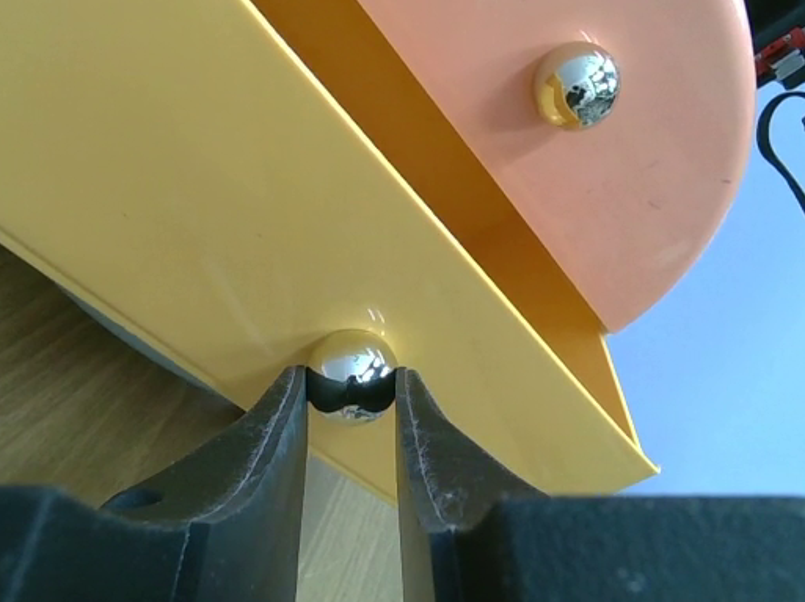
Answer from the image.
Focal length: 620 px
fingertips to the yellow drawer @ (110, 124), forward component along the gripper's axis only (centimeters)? 1.7 cm in the pointing direction.
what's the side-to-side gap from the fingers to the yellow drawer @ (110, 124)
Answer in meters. It comes to 0.043 m to the left.
